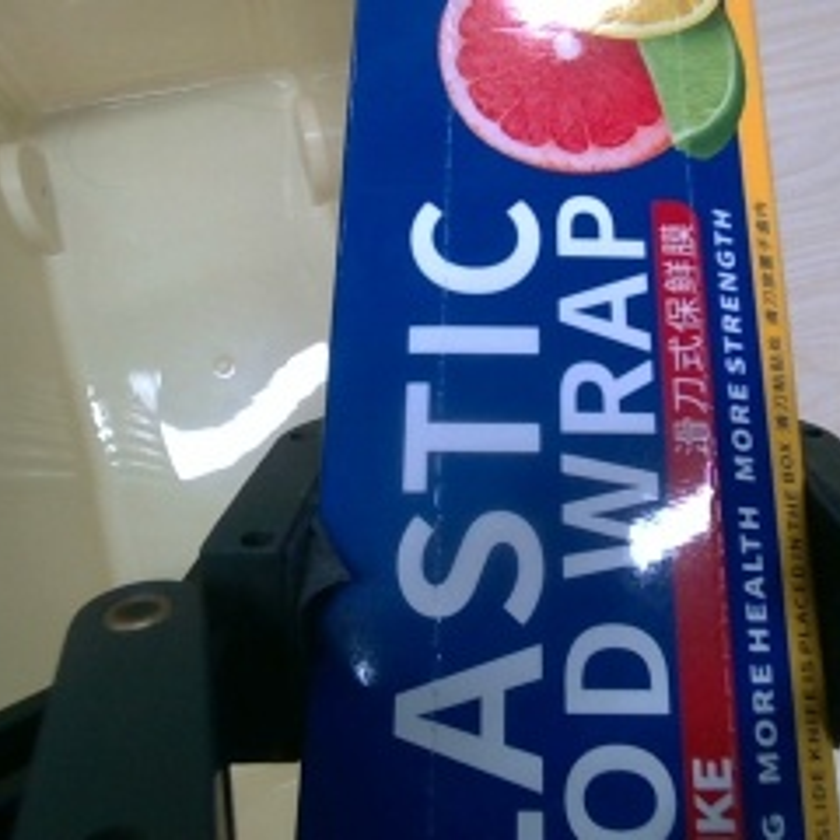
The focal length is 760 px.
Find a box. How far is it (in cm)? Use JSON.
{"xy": [565, 691], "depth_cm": 7.8}
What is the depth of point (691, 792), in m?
0.07
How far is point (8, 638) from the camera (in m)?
0.25
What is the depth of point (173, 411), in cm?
36.6
